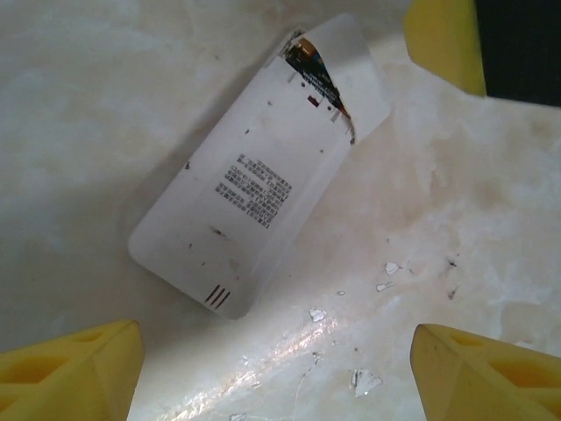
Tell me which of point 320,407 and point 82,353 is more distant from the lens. Point 320,407
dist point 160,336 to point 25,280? 0.052 m
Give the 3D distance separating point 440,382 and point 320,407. 0.094 m
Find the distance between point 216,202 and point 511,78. 0.096 m
